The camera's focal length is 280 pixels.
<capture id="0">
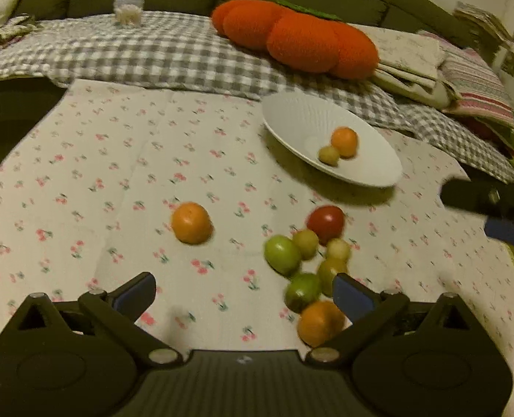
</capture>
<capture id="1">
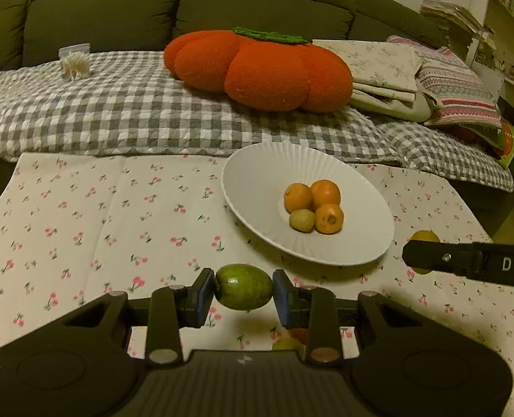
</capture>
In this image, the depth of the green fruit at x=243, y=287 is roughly 13.9cm.
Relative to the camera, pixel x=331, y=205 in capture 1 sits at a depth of 31.0cm.
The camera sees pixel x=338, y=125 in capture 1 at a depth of 47.7cm.
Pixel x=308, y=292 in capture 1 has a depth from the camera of 10.9cm.
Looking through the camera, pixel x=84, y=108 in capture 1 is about 35.0cm away.
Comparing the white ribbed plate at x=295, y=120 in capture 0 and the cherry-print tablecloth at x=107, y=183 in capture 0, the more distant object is the white ribbed plate.
